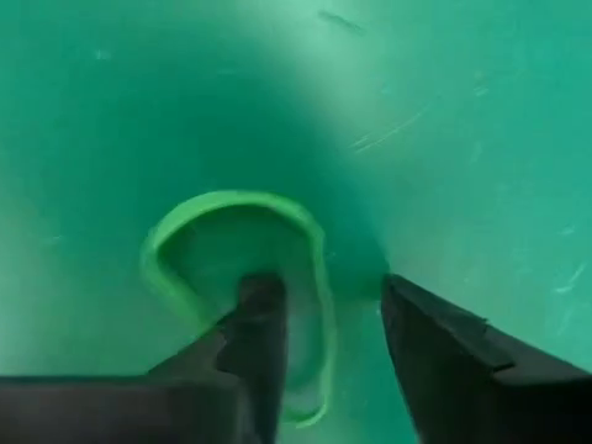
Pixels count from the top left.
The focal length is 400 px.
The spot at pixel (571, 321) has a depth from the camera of 4.7 inches.
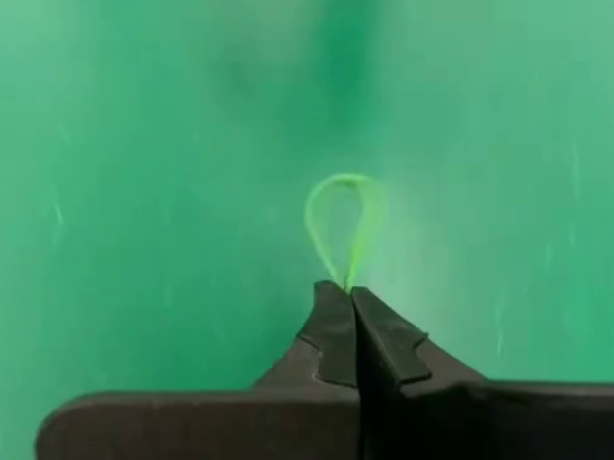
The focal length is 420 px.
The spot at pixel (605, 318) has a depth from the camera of 6.0 inches.
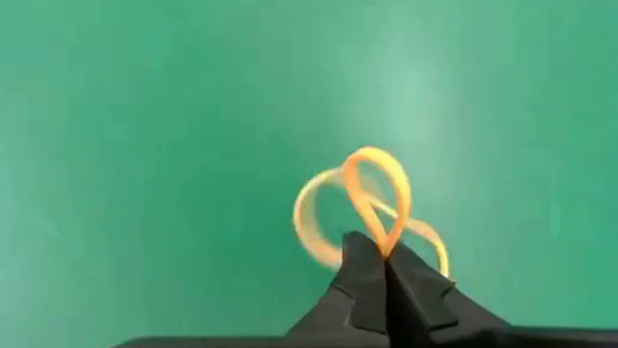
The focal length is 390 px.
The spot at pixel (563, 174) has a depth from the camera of 6.3 inches.
